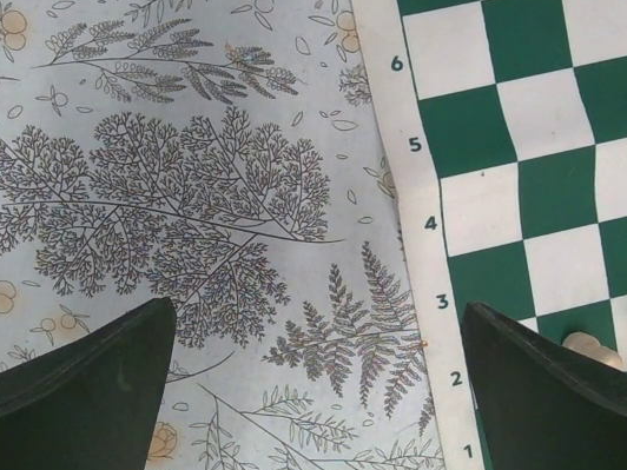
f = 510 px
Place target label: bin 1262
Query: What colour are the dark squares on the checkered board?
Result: Dark green
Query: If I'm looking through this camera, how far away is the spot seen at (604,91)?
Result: The spot seen at (604,91) has a depth from the camera of 22.8 cm.
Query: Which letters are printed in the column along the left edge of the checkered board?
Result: None, that edge has numbers
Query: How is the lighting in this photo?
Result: The lighting is fairly even and soft, with no harsh shadows.
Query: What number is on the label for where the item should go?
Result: The place target label says bin 1262.
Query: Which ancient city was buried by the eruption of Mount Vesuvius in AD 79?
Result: Pompeii
